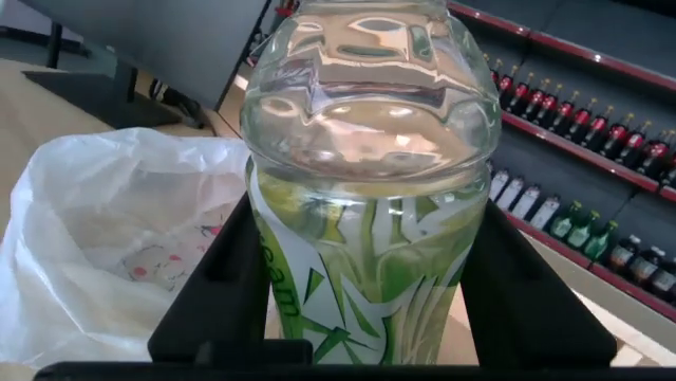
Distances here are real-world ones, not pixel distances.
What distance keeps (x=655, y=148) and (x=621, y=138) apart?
12.9 cm

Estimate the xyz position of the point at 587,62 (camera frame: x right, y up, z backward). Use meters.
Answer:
(1.245, 0.637, -1.705)

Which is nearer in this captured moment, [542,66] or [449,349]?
[449,349]

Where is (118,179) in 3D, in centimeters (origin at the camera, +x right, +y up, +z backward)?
(-25.7, 1.4, -40.7)

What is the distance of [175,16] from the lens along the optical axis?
728 mm

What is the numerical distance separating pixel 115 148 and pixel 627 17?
94.68 inches

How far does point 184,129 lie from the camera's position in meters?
0.864

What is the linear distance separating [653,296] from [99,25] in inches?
91.38

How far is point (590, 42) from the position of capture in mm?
1828

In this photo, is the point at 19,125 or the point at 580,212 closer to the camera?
the point at 19,125

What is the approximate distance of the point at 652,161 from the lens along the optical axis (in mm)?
1551

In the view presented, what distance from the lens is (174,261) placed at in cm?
44.9

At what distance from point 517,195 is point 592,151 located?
1.365ft

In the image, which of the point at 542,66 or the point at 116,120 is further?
the point at 542,66

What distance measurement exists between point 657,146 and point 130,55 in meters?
2.049

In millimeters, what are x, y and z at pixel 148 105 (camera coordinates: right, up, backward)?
(-481, 220, -881)

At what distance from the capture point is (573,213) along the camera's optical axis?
1803 mm

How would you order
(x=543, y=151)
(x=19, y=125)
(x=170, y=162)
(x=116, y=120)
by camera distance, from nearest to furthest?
1. (x=170, y=162)
2. (x=19, y=125)
3. (x=116, y=120)
4. (x=543, y=151)

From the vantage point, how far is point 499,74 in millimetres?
1883

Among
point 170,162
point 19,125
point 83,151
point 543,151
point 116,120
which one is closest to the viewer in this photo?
point 83,151

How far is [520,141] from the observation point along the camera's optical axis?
2.019 metres

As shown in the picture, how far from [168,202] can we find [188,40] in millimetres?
404

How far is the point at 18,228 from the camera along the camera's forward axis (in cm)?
30.4
